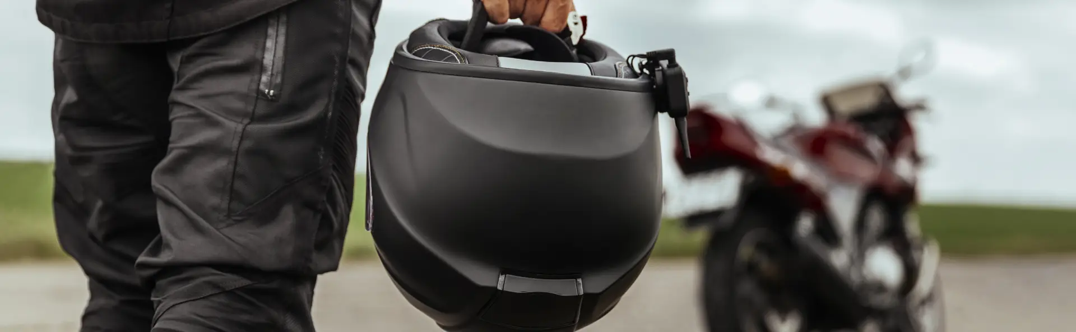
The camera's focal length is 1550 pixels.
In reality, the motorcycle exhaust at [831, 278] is 0.10 m wide.
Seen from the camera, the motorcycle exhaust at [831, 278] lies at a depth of 4.98 m.
